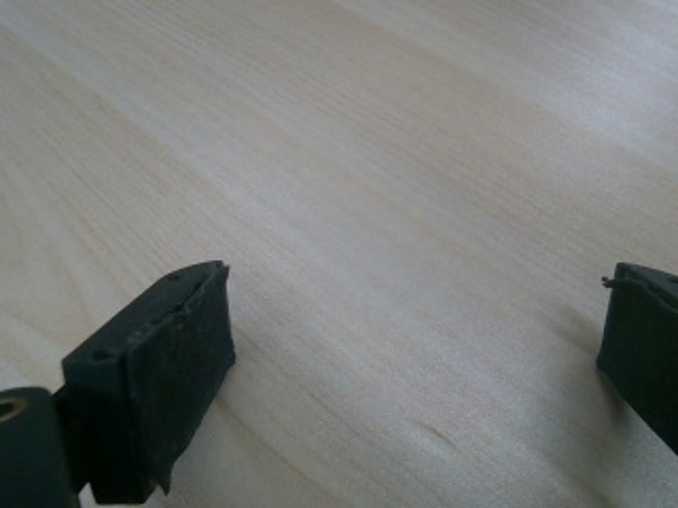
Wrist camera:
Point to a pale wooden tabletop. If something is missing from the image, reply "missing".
(435, 159)
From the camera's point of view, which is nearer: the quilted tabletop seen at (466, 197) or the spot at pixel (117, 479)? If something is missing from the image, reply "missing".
missing
